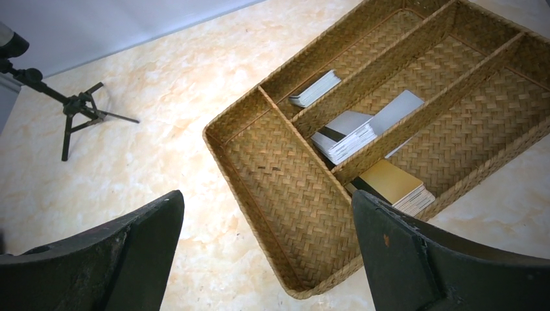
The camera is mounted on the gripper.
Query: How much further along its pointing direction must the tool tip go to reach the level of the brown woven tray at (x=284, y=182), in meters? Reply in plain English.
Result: Something like 0.137 metres.
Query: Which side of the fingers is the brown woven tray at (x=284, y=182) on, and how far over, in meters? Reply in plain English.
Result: 0.017 metres to the right, approximately.
